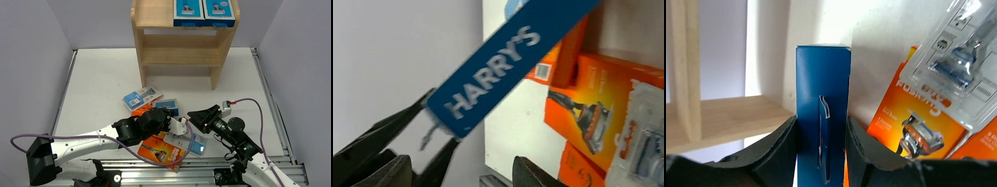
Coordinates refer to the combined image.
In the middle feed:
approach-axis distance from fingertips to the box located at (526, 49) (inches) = 2.9
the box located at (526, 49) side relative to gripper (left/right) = right
